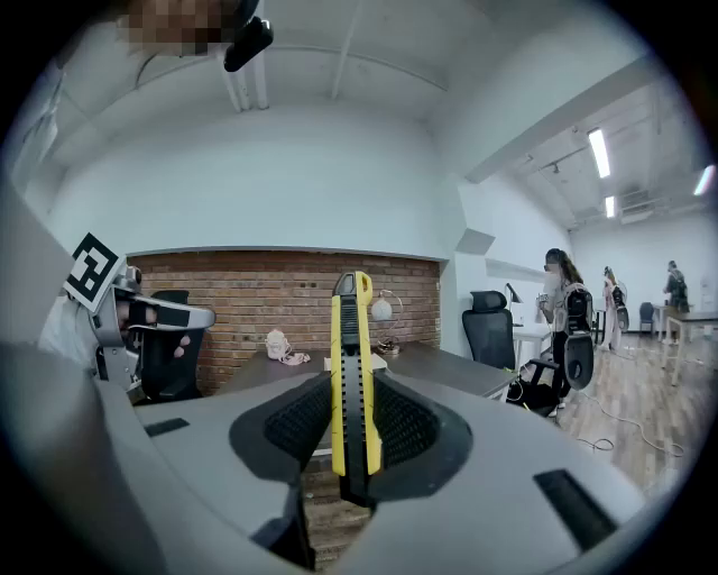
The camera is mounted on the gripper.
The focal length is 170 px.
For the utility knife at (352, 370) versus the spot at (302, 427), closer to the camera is the spot at (302, 427).
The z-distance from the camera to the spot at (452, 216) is 1221mm.
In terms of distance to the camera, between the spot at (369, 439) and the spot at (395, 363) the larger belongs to the spot at (395, 363).
